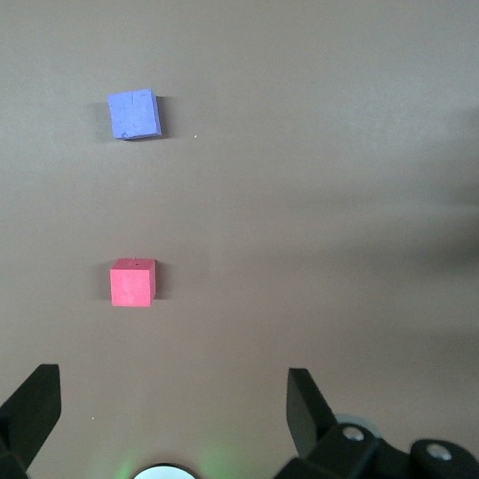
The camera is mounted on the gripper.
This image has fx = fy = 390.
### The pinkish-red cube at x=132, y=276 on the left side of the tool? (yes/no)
yes

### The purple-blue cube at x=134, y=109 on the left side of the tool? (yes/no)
yes

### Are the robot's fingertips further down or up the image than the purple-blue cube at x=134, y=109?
down

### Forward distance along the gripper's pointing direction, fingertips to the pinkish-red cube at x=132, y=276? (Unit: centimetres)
about 41.4 centimetres

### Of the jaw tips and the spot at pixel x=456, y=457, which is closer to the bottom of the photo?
the spot at pixel x=456, y=457

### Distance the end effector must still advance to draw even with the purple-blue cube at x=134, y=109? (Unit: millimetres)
about 384 millimetres

